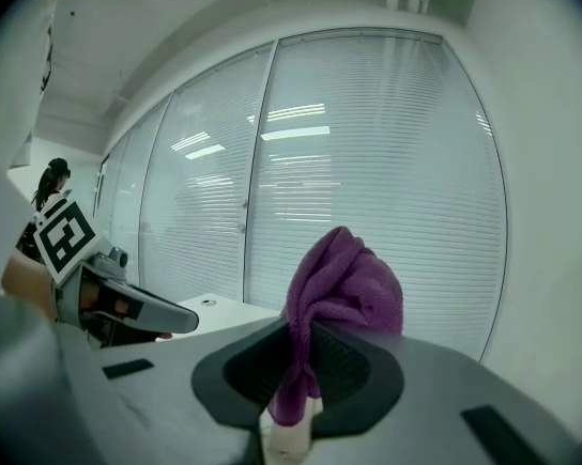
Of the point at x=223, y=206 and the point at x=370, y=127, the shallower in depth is the point at x=370, y=127.
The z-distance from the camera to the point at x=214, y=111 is 825 mm.
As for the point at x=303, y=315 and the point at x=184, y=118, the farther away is the point at x=184, y=118.
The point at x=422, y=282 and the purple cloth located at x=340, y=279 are 574 mm apart.
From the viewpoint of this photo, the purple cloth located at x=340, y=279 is 107 mm away.
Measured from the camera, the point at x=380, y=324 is 92 mm away.
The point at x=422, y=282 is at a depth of 460 mm.
